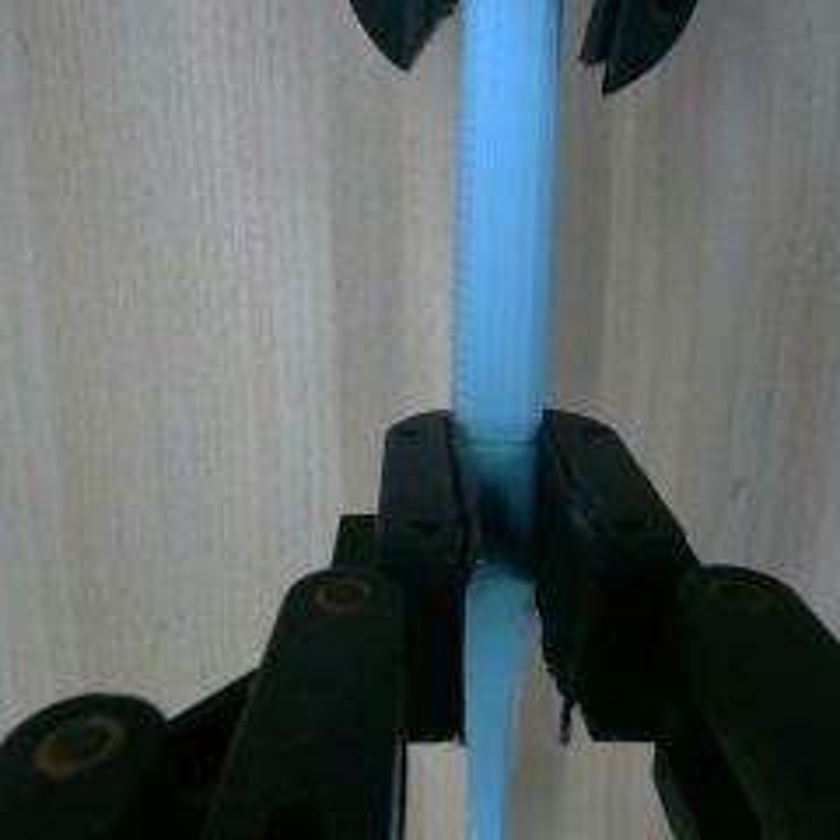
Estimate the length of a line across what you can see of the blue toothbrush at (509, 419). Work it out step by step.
True span ≈ 1.1 cm
Endpoints: (454, 418), (541, 420)
Span in pixels = √((541 - 454)² + (420 - 418)²) = 87 px
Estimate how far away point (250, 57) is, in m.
0.137
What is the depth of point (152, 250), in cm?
14.4
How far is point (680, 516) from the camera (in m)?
0.149
